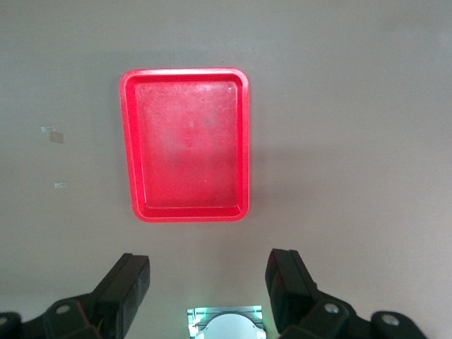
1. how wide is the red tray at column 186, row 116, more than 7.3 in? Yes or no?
yes
